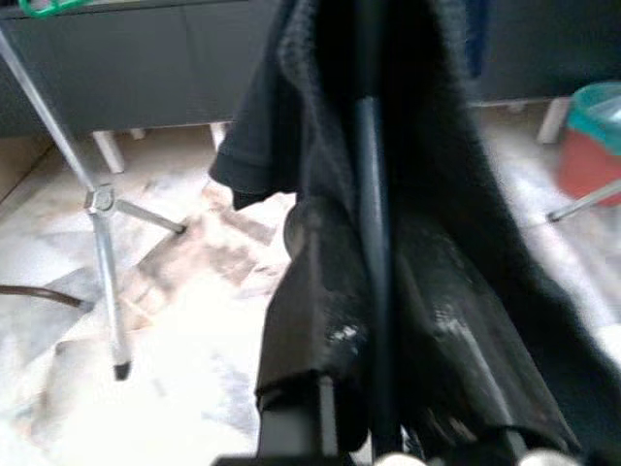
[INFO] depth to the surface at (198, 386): 0.76 metres
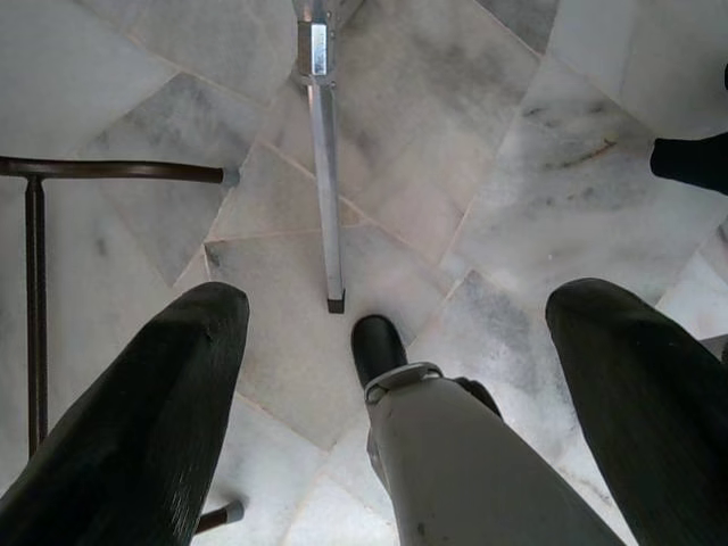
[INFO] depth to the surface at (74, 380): 0.61 metres
